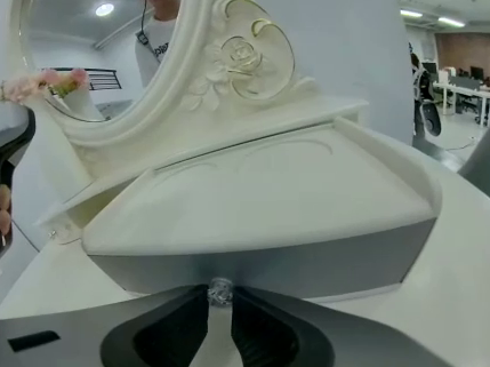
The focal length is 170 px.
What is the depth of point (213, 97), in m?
0.270
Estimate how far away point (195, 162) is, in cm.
20.3
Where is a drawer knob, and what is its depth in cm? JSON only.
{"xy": [221, 292], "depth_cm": 8.7}
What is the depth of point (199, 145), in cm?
21.4
